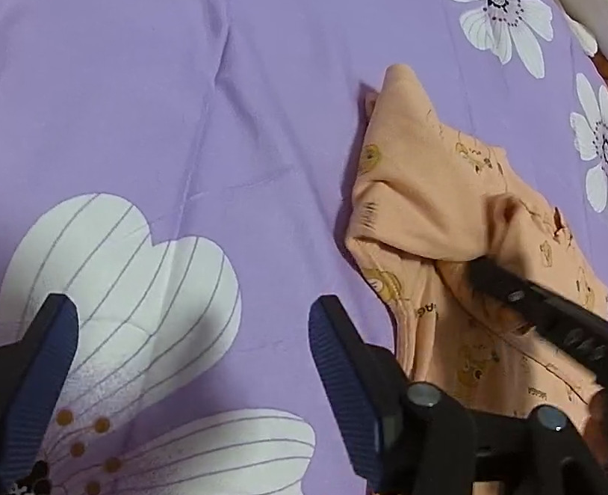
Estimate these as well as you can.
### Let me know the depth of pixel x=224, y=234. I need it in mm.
Roughly 191 millimeters.

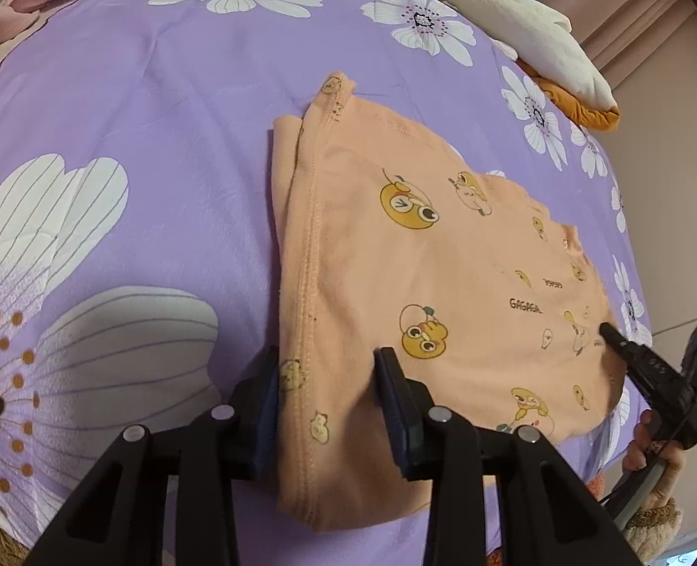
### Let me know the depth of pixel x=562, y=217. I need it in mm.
Roughly 340 millimeters.

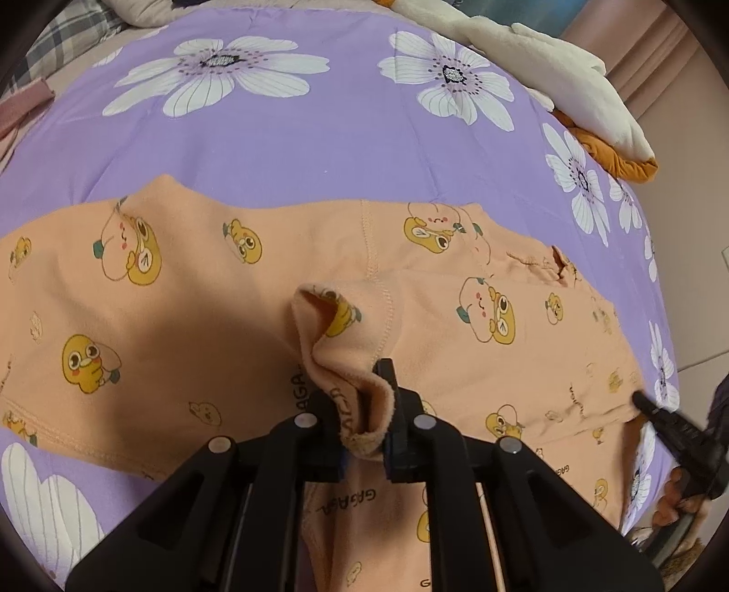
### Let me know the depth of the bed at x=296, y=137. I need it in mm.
Roughly 169 millimeters.

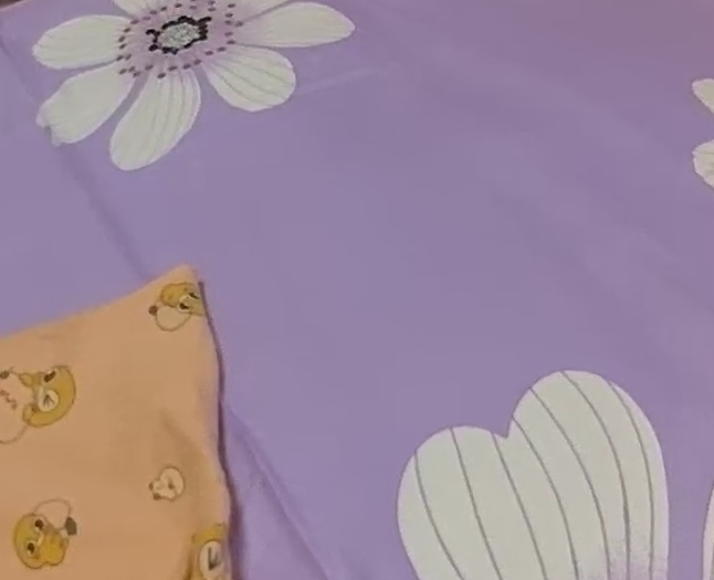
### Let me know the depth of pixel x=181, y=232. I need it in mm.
Roughly 321 millimeters.

